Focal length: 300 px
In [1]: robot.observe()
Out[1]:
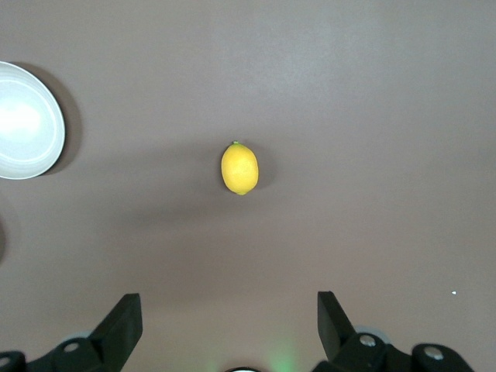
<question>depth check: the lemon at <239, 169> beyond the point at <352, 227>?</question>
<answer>No</answer>
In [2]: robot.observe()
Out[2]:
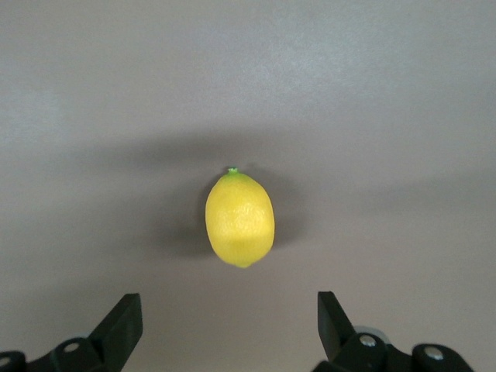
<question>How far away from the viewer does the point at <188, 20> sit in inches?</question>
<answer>It's 10.5 inches away.</answer>
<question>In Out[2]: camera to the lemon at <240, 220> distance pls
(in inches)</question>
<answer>That's 10.0 inches.</answer>
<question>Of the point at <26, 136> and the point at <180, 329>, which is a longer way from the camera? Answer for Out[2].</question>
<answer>Looks like the point at <180, 329>.</answer>
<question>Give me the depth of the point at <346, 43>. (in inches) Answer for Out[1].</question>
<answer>Estimated at 19.6 inches.</answer>
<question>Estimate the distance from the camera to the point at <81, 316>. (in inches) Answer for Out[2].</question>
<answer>Looks like 14.0 inches.</answer>
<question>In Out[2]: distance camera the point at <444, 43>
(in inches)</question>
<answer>I'd estimate 10.6 inches.</answer>
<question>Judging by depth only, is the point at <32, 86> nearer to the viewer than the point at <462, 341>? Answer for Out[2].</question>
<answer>Yes</answer>
